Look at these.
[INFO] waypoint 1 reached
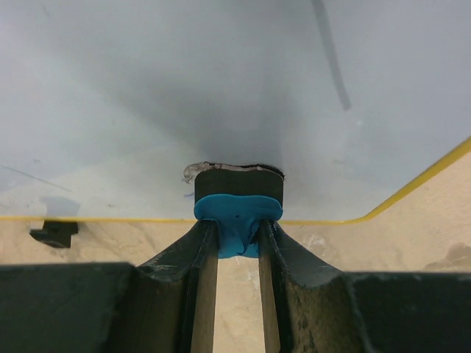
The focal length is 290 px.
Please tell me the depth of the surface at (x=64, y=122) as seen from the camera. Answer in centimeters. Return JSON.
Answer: {"value_cm": 10.1}
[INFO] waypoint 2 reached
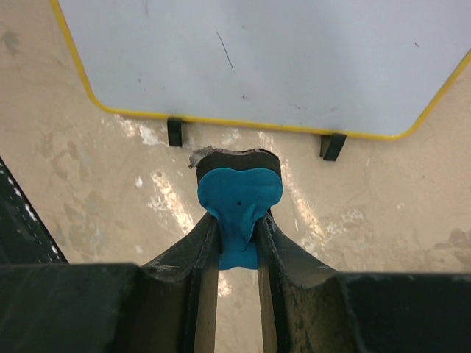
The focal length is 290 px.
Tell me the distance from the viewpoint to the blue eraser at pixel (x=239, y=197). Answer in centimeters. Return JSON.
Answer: {"value_cm": 12.2}
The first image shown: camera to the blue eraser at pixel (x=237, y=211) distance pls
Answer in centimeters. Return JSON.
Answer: {"value_cm": 12.3}
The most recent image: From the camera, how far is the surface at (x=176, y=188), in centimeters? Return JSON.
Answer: {"value_cm": 29.7}
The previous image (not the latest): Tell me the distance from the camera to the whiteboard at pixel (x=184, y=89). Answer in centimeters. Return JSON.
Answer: {"value_cm": 8.6}
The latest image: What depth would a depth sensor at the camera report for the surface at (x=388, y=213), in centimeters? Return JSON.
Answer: {"value_cm": 30.5}
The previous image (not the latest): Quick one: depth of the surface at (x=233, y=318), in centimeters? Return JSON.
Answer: {"value_cm": 25.7}
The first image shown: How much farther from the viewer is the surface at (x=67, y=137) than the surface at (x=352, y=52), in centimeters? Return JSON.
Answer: {"value_cm": 3.7}
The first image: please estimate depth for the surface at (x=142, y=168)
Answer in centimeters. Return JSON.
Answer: {"value_cm": 13.3}
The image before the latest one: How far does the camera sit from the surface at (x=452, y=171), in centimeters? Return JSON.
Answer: {"value_cm": 20.5}
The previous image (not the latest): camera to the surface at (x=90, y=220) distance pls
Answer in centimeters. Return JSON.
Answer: {"value_cm": 22.5}
